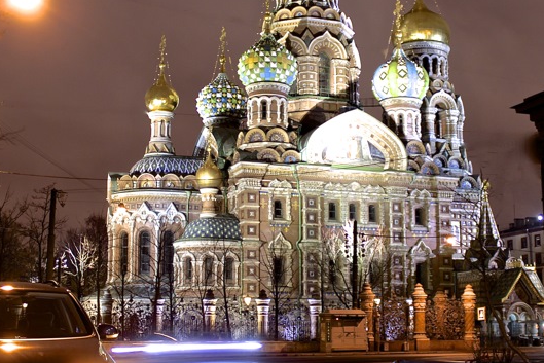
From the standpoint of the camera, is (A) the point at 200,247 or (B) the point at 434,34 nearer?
(A) the point at 200,247

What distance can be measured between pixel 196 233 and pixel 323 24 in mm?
19670

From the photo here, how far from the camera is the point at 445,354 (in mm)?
38282

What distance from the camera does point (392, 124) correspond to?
228ft

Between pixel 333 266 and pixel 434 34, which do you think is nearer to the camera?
pixel 333 266

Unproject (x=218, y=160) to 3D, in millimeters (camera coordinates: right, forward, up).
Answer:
(-3956, 69377, 1528)

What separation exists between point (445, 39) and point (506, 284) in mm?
30001

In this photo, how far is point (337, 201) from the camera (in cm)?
6487

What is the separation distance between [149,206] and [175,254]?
7.35m

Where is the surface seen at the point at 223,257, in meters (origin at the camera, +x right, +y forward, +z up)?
(-3.16, 61.27, -4.97)

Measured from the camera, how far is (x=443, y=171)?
69.3 metres

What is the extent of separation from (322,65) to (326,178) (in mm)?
10741

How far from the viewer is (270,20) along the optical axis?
236 ft

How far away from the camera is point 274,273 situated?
59668mm

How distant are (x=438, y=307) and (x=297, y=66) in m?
27.4

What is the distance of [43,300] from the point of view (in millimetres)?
9077

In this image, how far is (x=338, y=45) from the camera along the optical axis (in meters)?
70.5

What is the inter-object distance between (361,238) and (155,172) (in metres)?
16.5

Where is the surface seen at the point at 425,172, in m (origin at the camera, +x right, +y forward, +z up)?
(11.14, 68.09, 0.68)

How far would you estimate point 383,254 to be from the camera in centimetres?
6477
